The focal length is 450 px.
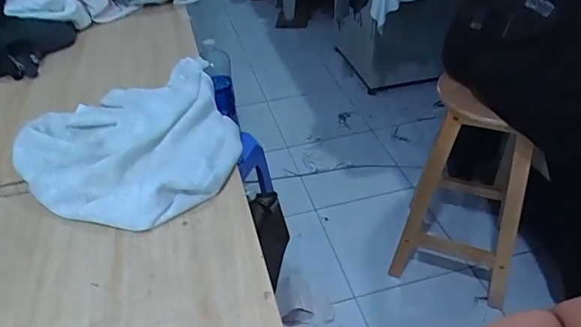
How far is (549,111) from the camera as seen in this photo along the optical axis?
1.08m

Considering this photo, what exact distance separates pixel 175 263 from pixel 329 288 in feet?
3.04

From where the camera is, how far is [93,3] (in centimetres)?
105.2

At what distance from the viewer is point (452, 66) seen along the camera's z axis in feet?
3.22

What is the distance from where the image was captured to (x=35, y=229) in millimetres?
612

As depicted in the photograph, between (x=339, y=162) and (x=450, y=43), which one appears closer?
(x=450, y=43)

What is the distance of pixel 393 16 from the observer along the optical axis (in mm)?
1530

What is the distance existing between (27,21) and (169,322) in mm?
787

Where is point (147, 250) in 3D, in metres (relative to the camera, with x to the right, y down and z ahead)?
(-0.183, 0.111, 0.575)

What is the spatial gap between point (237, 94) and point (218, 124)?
51.88 inches

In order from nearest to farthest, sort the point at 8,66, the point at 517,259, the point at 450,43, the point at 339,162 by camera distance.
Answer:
the point at 8,66, the point at 450,43, the point at 517,259, the point at 339,162

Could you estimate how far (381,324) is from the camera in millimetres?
1336

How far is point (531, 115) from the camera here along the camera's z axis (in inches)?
42.84

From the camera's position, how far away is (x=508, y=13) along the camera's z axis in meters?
0.92

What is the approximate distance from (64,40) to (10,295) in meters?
0.69

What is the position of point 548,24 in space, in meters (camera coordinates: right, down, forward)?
(0.508, -0.274, 0.908)

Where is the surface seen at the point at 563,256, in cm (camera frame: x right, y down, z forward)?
(87.0, 29.8, 146.1)

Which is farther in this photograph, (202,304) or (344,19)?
(344,19)

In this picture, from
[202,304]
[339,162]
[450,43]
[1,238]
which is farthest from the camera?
[339,162]

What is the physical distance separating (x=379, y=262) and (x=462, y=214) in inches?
15.65

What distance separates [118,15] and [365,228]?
1.03 m

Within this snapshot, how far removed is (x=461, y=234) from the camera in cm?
160.1

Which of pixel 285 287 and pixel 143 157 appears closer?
pixel 143 157
